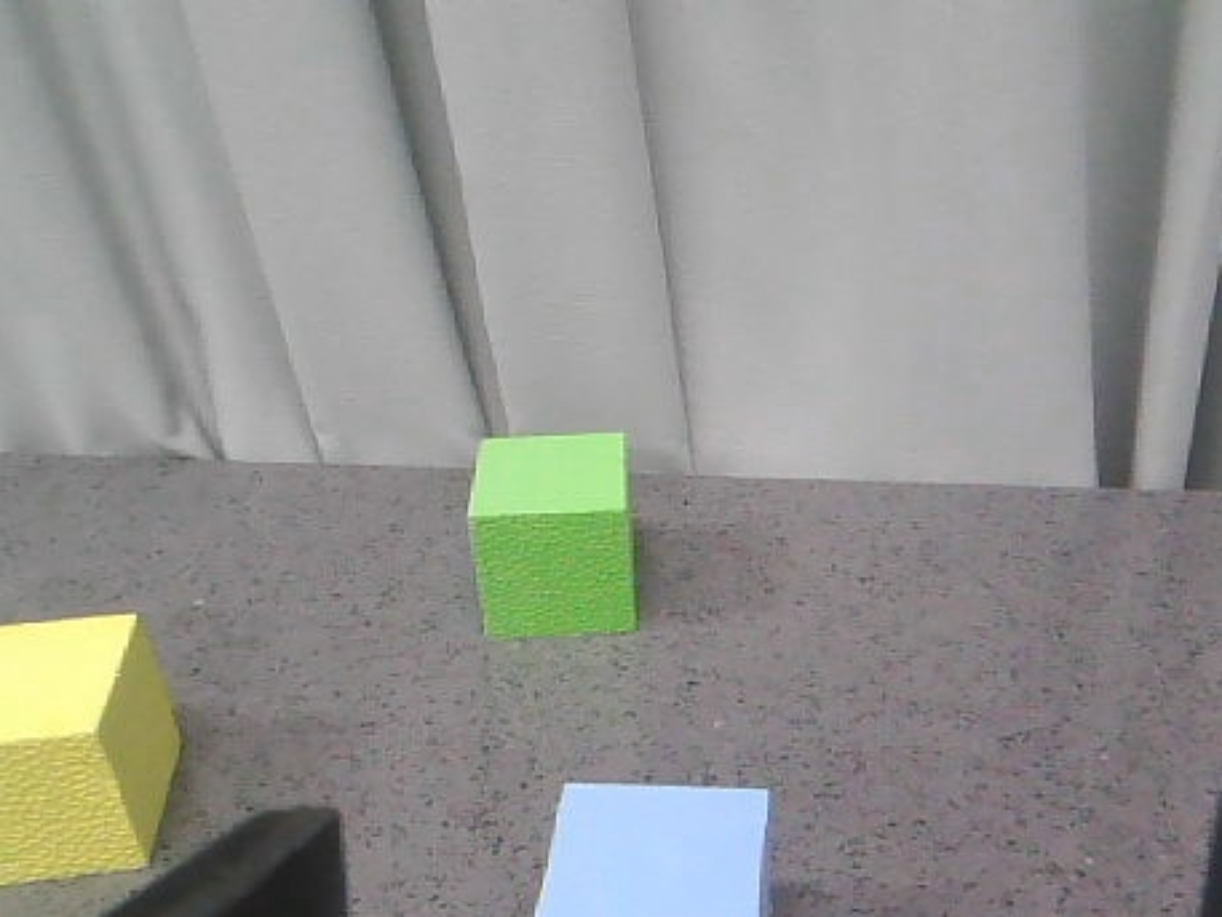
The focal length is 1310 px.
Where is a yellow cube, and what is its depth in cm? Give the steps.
Position in the image: (46, 733)
Endpoints: (31, 623), (55, 878)
Span in the image = √((55 - 31)² + (878 - 623)²) = 256 px
Actual span ≈ 8.5 cm
Distance from the camera = focal length × actual span / span in the image = 1310 × 8.5 / 256 = 43.5 cm
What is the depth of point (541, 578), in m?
0.52
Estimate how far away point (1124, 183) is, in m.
0.58
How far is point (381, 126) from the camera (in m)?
0.56
